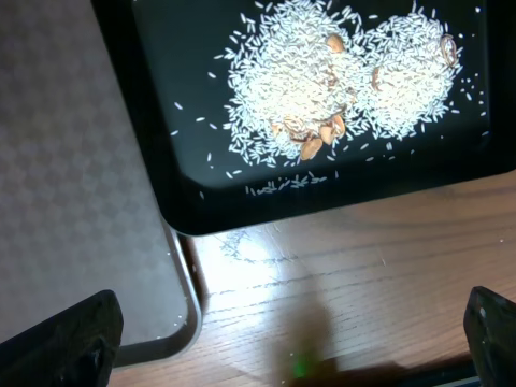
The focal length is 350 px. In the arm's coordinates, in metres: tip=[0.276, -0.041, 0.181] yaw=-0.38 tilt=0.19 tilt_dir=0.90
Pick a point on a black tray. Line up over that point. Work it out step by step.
Black tray: pixel (168, 31)
Spot straight below the gripper: (274, 176)
Error right in the picture ≈ -0.075 m
Error up in the picture ≈ 0.107 m
Picture right, in the arm's axes = (cos(yaw), sin(yaw)) = (cos(-0.38), sin(-0.38)) = (0.929, -0.371)
Picture up, in the arm's axes = (-sin(yaw), cos(yaw)) = (0.371, 0.929)
Move = error right · picture right + error up · picture up = -0.075 · (0.929, -0.371) + 0.107 · (0.371, 0.929) = (-0.030, 0.127) m
Target = tip + move = (0.276, -0.041) + (-0.030, 0.127) = (0.246, 0.086) m
Distance to move = √((-0.030)² + 0.127²) = 0.130 m
Lined up before moving (within 0.02 m)? 0.130 ≥ 0.02, so no
